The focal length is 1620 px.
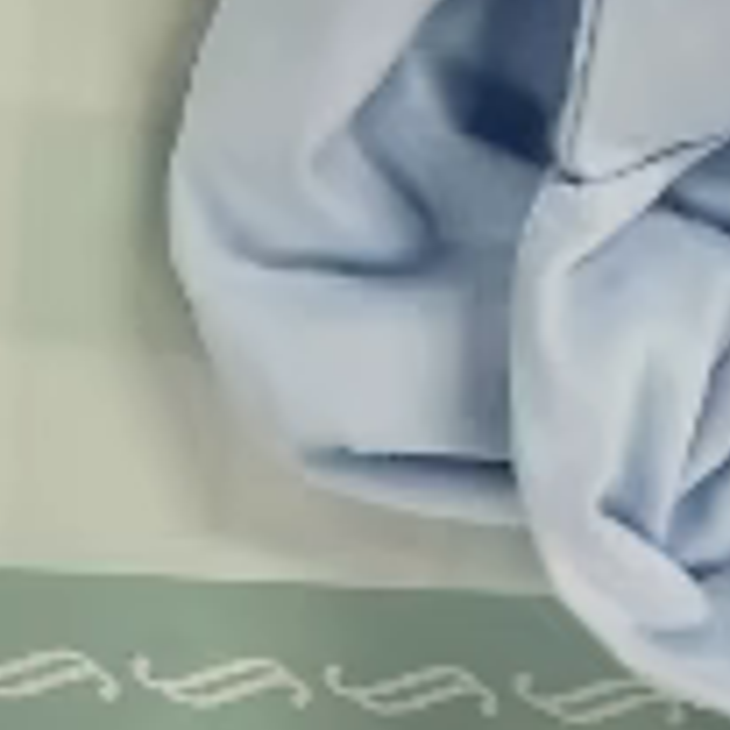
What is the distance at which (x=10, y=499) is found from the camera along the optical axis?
0.951ft

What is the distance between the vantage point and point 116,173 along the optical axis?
0.960 ft

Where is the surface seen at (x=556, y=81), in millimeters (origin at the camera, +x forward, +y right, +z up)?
(304, 33, 49)

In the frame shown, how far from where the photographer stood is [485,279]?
0.303m

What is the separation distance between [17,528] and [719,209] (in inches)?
5.51

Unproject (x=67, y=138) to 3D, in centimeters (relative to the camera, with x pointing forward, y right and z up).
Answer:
(29.0, -5.3, 4.0)

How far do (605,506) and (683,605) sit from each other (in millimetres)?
24

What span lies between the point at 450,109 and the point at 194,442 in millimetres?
74

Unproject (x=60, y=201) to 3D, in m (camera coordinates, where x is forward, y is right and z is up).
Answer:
(0.290, -0.054, 0.029)

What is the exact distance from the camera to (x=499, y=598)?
1.027 feet

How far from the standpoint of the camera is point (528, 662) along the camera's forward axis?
31.5cm

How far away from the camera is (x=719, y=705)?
307mm

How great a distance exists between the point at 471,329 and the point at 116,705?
3.73 inches

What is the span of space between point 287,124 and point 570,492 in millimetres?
83

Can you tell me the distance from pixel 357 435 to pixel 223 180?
5.2 cm

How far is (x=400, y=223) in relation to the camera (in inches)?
11.85

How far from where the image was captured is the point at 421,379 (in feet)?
1.010

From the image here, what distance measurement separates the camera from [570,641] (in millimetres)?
317
